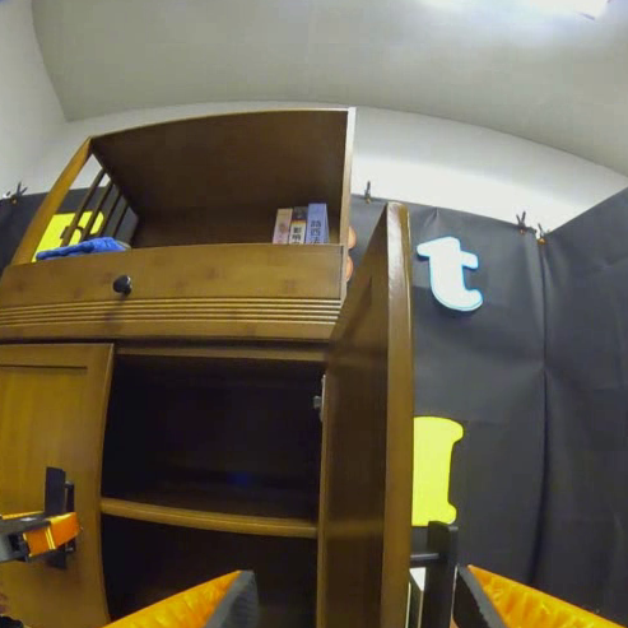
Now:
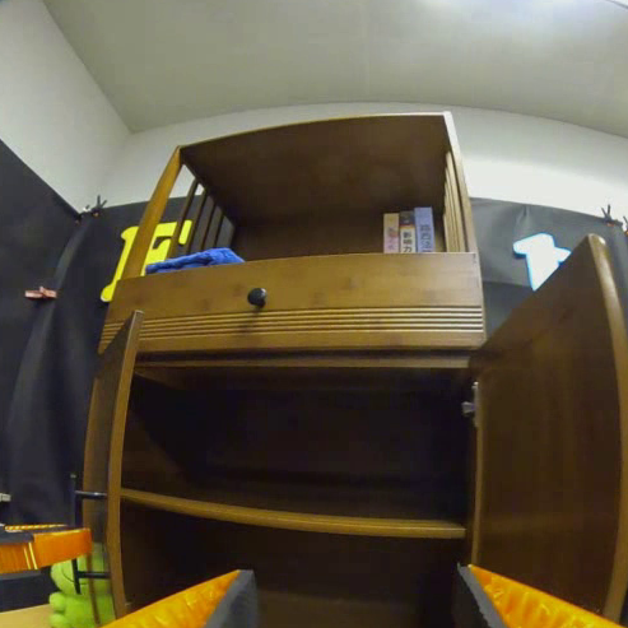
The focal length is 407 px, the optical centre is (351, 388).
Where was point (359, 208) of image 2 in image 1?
[257, 202]
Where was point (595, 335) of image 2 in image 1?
[384, 309]
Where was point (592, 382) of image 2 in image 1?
[380, 362]
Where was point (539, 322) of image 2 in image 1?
[352, 307]
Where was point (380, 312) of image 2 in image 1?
[239, 302]
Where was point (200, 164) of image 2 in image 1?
[109, 155]
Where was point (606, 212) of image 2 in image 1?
[521, 218]
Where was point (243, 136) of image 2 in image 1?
[153, 128]
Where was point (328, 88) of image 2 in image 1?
[263, 85]
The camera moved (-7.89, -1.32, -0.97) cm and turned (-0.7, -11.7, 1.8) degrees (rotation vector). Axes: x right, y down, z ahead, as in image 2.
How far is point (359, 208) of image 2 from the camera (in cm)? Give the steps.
Match in image 1: (257, 202)
Lens distortion: too large to triangulate
Depth by eye ≈ 93.7 cm
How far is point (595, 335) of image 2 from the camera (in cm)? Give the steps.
Match in image 1: (384, 309)
Lens distortion: too large to triangulate
Depth by eye ≈ 18.9 cm
